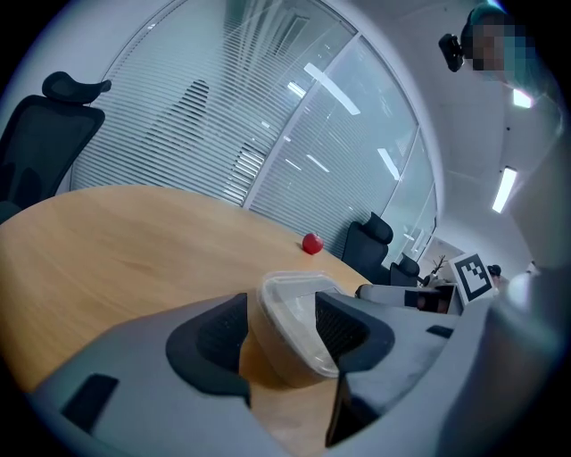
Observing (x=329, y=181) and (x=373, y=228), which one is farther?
(x=373, y=228)

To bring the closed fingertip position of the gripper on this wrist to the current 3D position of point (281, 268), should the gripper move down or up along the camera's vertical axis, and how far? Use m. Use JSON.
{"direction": "down", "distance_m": 0.034}

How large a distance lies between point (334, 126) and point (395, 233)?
1.537m

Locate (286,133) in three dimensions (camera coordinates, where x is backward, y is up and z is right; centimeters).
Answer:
(-59.8, 47.9, 0.7)

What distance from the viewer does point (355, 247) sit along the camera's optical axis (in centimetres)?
100.9

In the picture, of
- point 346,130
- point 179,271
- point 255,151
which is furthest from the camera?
point 346,130

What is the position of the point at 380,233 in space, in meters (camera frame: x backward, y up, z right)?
(-1.031, -0.046, 0.827)

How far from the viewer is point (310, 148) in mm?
687

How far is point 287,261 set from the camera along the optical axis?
1.091 feet

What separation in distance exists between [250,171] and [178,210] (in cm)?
43.2

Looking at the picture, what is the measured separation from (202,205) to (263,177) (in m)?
0.360

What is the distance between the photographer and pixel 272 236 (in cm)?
47.7

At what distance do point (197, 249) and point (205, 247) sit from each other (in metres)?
0.017

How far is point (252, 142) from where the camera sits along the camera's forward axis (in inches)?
22.50

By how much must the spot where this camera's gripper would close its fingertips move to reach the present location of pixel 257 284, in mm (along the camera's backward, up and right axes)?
(-84, -32, -51)

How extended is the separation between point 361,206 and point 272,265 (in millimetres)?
1021

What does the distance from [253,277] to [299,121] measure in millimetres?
770

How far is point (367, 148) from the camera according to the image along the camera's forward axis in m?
0.816

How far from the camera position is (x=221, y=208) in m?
0.465

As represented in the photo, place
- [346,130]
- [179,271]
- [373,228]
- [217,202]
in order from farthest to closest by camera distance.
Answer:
[373,228], [346,130], [217,202], [179,271]

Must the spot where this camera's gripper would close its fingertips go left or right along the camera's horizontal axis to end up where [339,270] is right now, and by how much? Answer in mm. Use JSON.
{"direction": "right", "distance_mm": 216}

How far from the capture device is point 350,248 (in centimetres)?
99.1

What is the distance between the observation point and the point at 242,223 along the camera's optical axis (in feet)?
1.415

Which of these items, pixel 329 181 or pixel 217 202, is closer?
pixel 217 202

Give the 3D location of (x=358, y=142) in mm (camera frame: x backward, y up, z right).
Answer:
(-772, 594, 502)

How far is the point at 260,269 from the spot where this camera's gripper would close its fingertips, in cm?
14.1

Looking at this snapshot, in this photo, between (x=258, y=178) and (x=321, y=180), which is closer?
(x=258, y=178)
